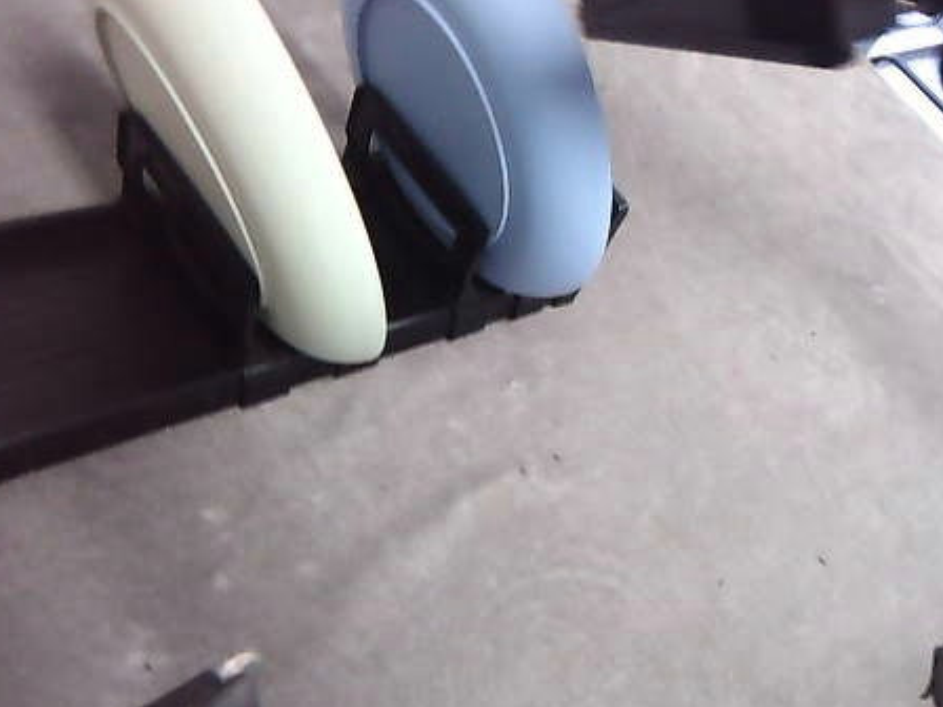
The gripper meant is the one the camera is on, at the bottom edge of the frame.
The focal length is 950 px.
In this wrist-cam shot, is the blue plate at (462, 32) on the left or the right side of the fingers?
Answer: left
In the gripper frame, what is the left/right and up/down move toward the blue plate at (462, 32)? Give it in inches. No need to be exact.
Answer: left 2 inches, then up 4 inches
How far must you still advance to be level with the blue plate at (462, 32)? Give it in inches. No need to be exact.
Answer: 12 inches
